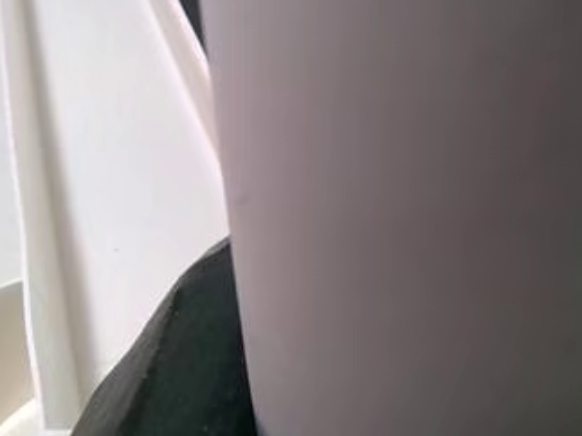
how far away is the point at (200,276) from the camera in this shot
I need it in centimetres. 7.1 centimetres.
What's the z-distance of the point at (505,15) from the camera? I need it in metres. 0.042 metres.
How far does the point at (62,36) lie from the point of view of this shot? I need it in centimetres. 25.4 centimetres.
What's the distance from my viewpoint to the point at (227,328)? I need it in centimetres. 6.6 centimetres.
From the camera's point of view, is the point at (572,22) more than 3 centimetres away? Yes.
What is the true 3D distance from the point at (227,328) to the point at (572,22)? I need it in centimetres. 3.9 centimetres.
